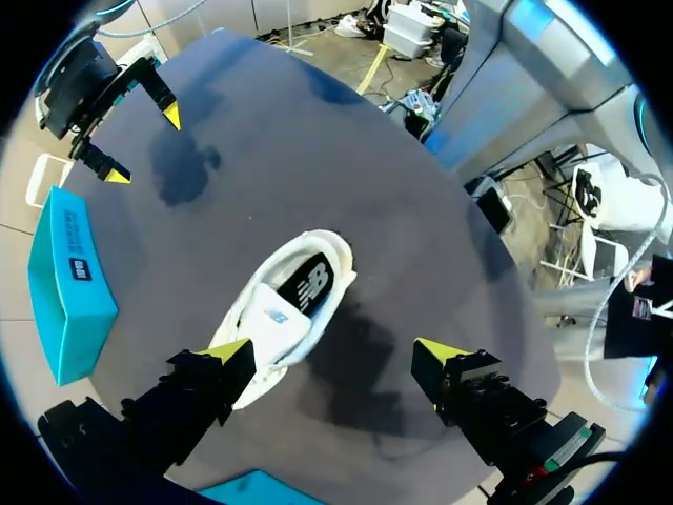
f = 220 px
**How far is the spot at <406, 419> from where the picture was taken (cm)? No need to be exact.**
Roughly 29 cm

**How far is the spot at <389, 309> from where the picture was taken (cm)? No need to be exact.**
Roughly 31 cm

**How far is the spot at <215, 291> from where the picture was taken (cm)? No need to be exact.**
Roughly 30 cm

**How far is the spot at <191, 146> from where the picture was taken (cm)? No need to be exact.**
Roughly 32 cm

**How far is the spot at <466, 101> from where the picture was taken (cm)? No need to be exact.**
Roughly 43 cm

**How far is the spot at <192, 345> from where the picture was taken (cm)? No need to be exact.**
Roughly 28 cm

